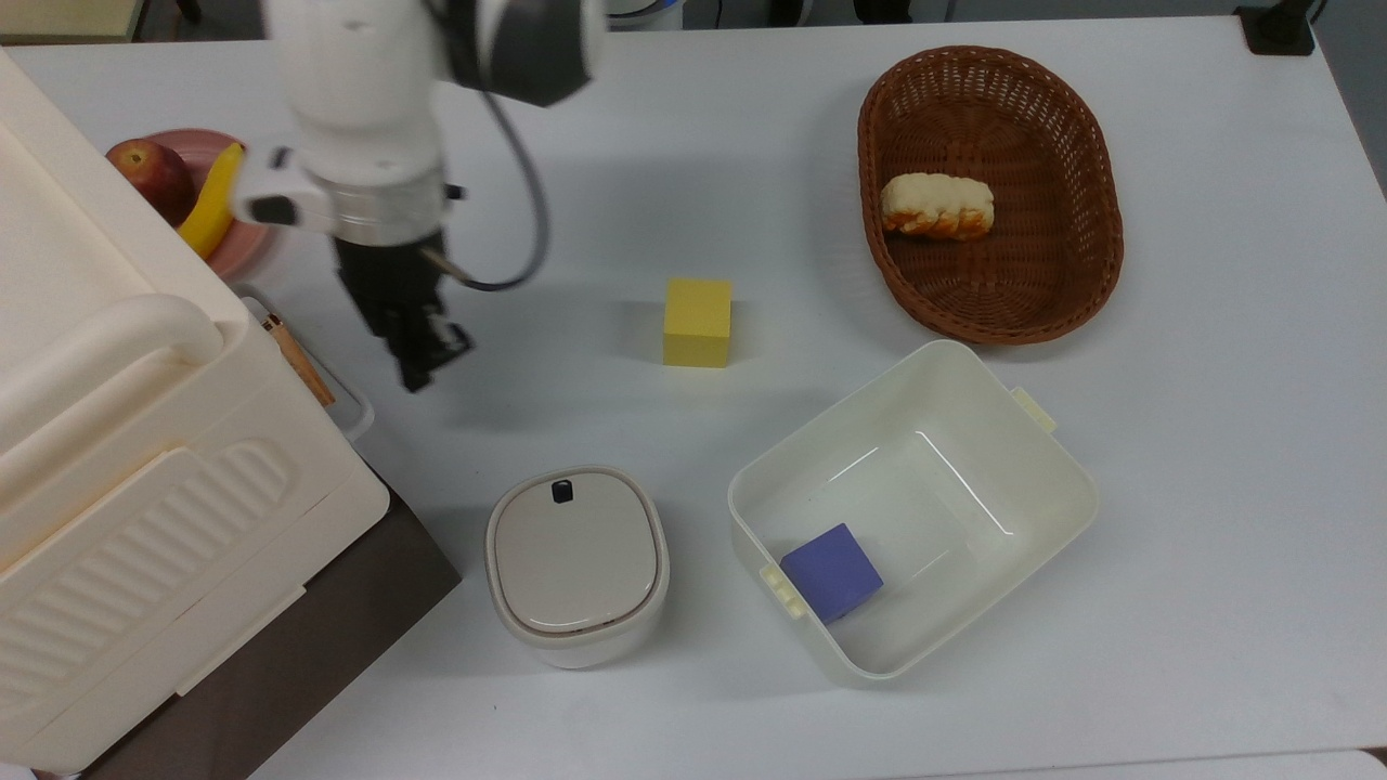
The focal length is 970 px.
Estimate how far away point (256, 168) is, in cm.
60.5
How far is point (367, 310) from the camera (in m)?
0.732
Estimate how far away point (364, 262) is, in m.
0.626
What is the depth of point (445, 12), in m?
0.572
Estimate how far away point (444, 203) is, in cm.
62.6
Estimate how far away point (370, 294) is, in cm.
64.9
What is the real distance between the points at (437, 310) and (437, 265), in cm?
3.8
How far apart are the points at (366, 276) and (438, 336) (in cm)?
6.8
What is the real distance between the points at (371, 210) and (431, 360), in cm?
13.8
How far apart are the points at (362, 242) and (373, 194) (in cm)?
4.1
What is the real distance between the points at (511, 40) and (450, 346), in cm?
21.8
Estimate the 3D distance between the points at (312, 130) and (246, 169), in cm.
8.9
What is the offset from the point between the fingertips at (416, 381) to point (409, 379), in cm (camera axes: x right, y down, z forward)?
0.0, -0.2, -2.0
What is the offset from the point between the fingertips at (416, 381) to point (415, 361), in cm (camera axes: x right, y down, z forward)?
1.7, -1.5, -6.1
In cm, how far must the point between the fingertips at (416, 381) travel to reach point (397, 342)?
7.2
